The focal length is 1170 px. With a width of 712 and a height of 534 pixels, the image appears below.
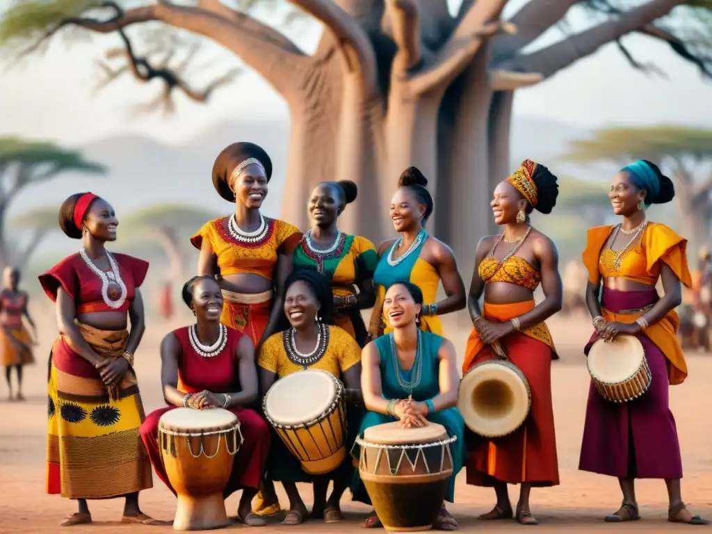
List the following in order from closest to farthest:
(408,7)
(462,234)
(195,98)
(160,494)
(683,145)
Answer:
1. (160,494)
2. (408,7)
3. (462,234)
4. (195,98)
5. (683,145)

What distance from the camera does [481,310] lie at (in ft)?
22.9

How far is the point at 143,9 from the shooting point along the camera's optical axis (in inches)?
733

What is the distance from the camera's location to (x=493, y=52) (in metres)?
17.8

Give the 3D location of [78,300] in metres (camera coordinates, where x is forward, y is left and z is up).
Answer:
(6.68, 1.59, -0.19)

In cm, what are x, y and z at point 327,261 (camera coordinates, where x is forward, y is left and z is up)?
(699, 17, 3)

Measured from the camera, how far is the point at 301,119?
17516 millimetres

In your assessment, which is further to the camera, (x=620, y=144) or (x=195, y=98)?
(x=620, y=144)

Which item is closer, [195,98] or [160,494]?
[160,494]

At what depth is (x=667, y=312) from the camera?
660cm

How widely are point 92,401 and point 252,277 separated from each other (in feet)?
3.79

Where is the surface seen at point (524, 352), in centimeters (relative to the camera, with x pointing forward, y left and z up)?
(663, -96, -48)

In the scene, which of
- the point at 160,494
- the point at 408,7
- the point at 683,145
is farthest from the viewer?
the point at 683,145

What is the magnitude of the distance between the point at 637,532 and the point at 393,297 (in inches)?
69.2

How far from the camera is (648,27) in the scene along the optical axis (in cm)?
2039

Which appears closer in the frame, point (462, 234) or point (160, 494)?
point (160, 494)

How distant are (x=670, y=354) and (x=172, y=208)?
178 ft

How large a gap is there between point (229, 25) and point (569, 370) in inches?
281

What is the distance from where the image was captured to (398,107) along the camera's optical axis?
16.3 m

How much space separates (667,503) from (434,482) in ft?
6.82

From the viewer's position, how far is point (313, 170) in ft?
56.8

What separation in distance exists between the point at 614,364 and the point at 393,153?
10.1 metres

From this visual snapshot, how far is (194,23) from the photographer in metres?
17.7
